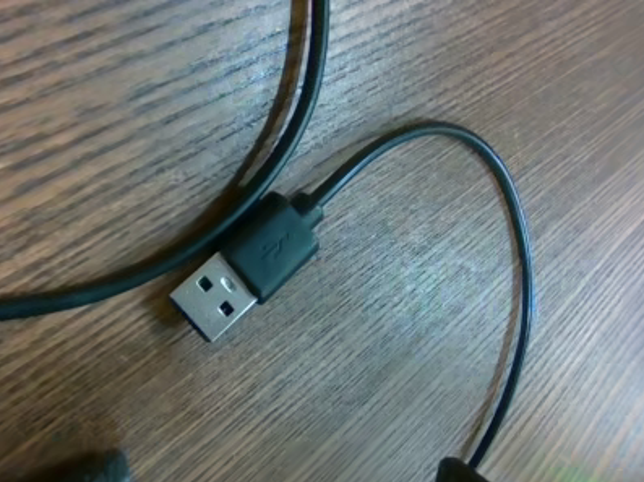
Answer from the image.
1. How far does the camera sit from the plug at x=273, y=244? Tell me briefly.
The estimated depth of the plug at x=273, y=244 from the camera is 0.102 m.
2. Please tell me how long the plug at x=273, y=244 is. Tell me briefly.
Physically, the plug at x=273, y=244 is about 0.030 m in length.
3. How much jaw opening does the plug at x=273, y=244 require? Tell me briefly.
Side to side, the width of the plug at x=273, y=244 is about 0.013 m.
